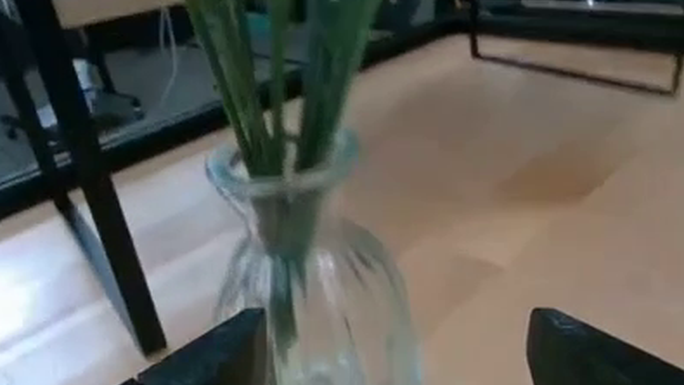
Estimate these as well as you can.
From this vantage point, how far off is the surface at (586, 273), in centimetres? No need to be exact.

26 cm

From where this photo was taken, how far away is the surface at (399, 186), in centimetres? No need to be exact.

36 cm

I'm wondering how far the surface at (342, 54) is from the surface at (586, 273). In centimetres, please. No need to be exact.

19 cm

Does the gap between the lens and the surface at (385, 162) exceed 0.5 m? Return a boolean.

false

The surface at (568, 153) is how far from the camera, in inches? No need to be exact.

15 in

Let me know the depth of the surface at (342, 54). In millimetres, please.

128 mm

